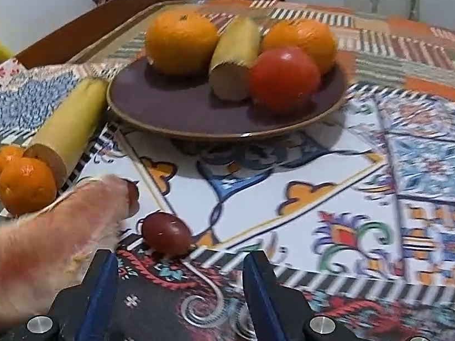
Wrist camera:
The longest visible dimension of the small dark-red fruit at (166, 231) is 28 mm.
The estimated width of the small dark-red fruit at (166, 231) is 19 mm.
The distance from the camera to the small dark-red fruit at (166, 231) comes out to 164 mm.
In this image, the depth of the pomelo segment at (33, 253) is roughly 135 mm.
